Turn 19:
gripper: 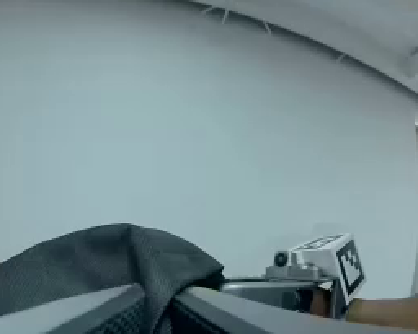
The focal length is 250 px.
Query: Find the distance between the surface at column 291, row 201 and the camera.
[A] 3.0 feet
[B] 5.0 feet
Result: B
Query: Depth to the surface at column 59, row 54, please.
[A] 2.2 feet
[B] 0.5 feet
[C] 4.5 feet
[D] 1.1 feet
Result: C
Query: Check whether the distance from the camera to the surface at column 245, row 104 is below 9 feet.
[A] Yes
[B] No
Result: A
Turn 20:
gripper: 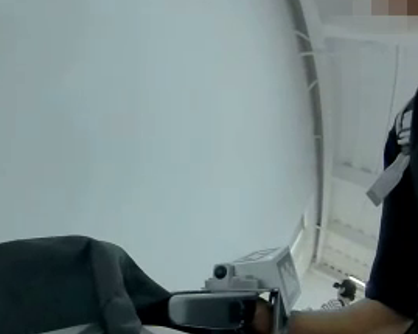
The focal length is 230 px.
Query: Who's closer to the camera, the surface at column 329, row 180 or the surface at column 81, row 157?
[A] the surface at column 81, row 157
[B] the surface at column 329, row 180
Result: A
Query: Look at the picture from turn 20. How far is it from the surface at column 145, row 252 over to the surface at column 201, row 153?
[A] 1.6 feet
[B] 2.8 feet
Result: A
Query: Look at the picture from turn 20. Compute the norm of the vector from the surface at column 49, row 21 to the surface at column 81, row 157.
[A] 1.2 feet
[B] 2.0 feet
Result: A
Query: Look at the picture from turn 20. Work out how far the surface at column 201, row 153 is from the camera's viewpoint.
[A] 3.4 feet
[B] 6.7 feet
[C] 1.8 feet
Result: A
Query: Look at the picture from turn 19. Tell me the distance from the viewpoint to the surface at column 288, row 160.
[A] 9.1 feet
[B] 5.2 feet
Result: B
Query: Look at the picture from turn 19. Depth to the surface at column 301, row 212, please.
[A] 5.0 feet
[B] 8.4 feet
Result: A
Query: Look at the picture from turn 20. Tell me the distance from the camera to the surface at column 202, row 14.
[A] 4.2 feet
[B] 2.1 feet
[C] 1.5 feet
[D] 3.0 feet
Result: D
